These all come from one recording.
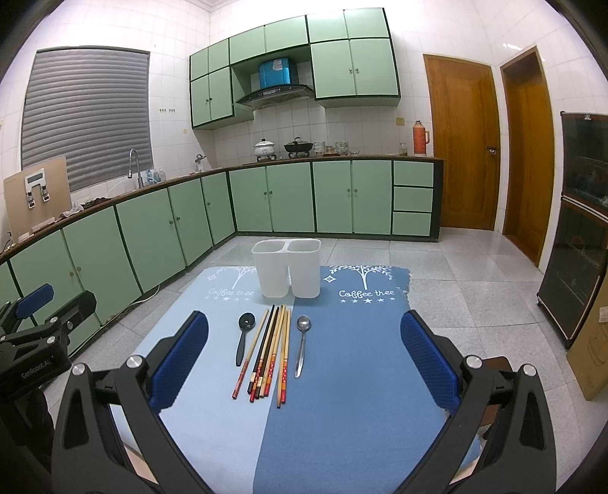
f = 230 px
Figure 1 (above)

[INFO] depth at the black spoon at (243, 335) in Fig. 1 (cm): 42.3
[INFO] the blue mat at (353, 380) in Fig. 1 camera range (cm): 31.8
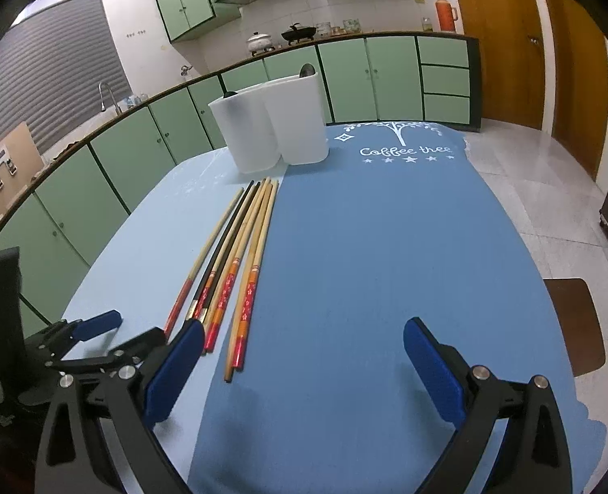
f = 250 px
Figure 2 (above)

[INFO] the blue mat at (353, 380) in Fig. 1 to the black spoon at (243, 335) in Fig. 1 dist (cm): 22.5
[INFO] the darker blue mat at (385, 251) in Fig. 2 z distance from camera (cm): 19.2
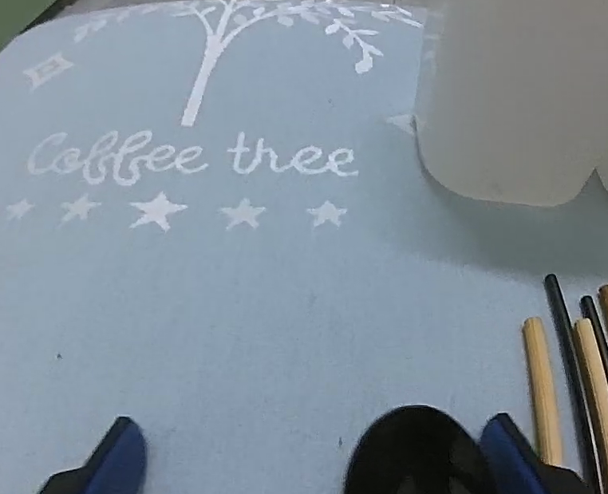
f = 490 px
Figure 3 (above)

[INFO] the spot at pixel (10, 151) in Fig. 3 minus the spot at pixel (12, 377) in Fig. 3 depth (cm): 6.2
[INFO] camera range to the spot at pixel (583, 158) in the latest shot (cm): 14.6
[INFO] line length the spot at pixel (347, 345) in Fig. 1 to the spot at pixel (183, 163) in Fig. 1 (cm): 268.2
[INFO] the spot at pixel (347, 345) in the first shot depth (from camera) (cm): 39.2
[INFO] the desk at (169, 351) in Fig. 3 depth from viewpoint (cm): 12.8
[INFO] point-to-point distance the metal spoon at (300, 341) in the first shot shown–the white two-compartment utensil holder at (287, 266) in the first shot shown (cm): 17.7
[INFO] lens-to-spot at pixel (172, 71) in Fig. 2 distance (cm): 180.1
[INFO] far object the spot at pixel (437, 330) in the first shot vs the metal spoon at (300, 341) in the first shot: spot at pixel (437, 330) in the first shot
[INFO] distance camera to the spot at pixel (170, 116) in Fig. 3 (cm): 19.1
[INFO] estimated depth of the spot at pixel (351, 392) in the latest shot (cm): 12.1
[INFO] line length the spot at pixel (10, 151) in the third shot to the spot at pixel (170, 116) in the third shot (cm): 7.4
